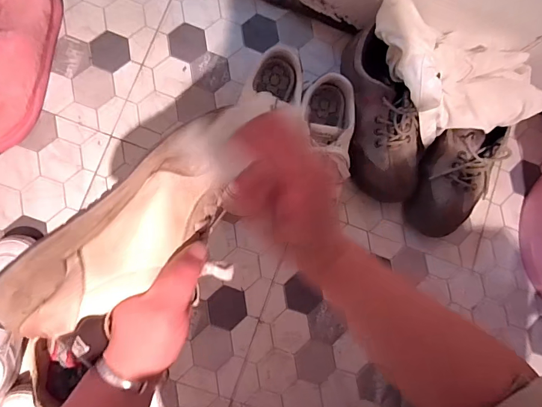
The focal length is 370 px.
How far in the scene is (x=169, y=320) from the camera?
0.750ft

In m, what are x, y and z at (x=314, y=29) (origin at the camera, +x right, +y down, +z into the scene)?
(0.072, -0.285, 0.600)

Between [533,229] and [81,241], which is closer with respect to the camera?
[81,241]

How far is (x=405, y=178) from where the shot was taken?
0.52 metres

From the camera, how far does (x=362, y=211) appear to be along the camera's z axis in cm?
57.7

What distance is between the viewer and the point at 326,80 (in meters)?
0.51

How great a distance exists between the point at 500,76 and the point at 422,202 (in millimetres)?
197

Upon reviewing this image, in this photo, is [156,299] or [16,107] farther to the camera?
[16,107]

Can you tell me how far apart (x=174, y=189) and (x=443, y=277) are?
1.630ft

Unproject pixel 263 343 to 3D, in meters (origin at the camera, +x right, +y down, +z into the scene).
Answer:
(-0.012, 0.208, 0.543)

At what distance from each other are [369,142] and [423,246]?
19.8 cm

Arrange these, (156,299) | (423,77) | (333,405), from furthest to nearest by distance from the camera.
1. (333,405)
2. (423,77)
3. (156,299)

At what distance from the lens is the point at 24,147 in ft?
1.73

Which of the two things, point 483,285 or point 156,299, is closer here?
point 156,299

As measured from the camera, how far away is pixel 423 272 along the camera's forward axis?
1.926 ft

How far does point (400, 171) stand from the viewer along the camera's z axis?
525 mm

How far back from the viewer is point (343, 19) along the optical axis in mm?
585

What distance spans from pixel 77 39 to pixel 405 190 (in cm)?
53.4

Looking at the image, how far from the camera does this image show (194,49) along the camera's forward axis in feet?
1.87

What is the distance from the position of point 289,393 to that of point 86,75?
1.845ft

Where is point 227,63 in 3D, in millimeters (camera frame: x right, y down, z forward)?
(-69, -221, 576)

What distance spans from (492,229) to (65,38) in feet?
2.40

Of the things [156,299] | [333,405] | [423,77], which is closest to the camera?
[156,299]
